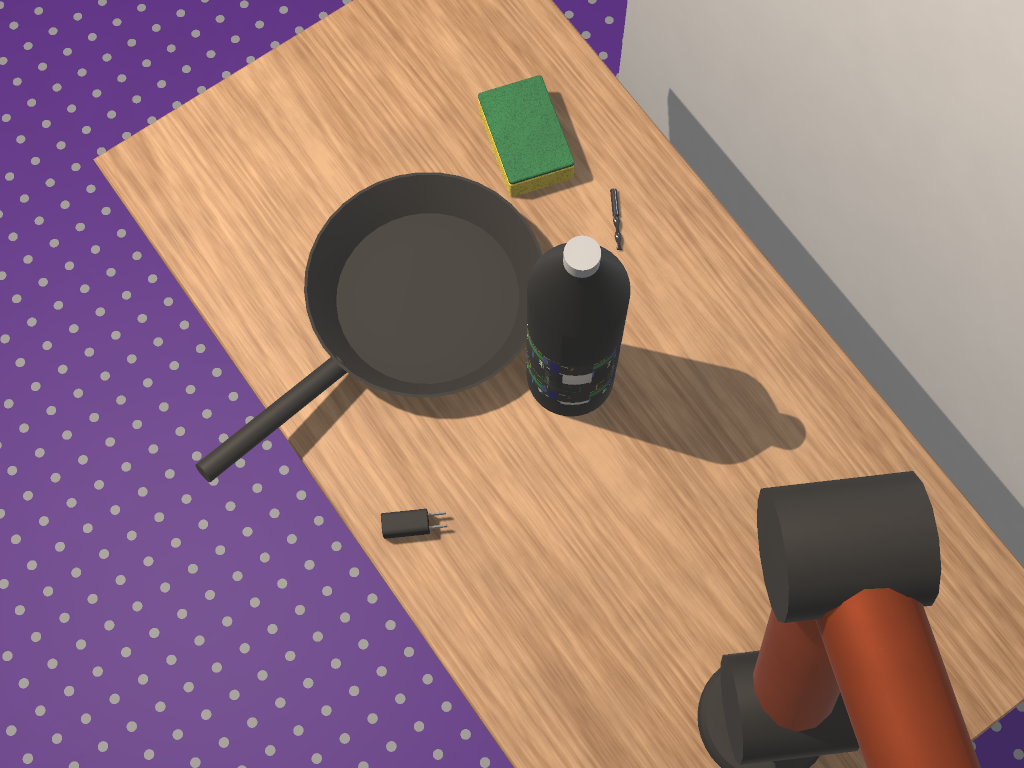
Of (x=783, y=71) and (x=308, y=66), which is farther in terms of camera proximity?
(x=783, y=71)

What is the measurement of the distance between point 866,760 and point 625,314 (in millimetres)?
453

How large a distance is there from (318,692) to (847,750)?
1.193 m

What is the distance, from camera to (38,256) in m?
2.454

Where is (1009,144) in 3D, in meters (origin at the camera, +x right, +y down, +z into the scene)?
(0.493, -0.238, 1.452)

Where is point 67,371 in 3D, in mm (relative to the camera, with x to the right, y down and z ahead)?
(-726, -20, 2391)

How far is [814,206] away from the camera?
1.922 metres

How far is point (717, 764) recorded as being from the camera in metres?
1.348

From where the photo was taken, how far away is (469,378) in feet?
4.735

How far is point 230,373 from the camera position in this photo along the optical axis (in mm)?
2388

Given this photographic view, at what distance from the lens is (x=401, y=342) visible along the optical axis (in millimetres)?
1473

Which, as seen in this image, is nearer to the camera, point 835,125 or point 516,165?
point 516,165

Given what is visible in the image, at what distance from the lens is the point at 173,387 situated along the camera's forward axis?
2381 mm

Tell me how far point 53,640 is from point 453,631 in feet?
3.604

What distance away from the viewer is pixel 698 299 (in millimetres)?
1489

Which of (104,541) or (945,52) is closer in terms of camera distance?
(945,52)

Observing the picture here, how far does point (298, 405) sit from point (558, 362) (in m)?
0.270
